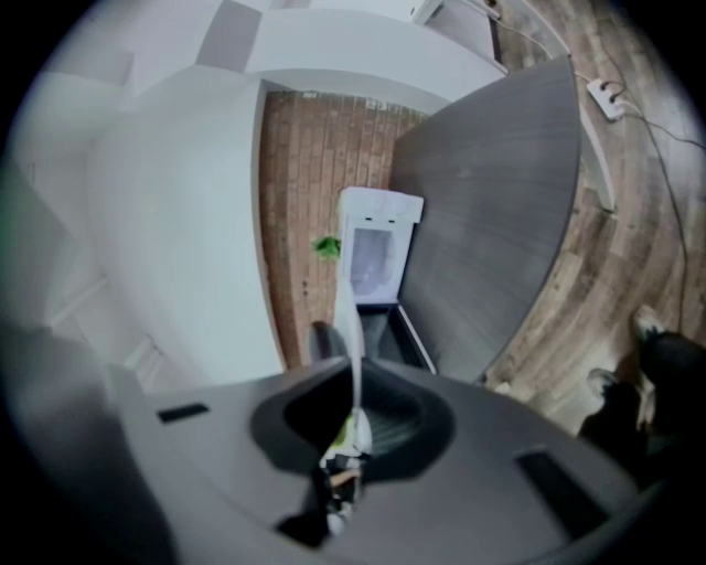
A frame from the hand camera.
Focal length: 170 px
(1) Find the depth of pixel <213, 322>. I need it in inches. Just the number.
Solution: 35
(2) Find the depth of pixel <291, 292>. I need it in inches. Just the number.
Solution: 40
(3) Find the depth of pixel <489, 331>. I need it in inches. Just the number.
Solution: 10
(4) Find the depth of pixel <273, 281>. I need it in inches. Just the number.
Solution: 38
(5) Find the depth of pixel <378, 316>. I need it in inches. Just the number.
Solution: 25
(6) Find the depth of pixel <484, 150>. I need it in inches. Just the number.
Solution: 10
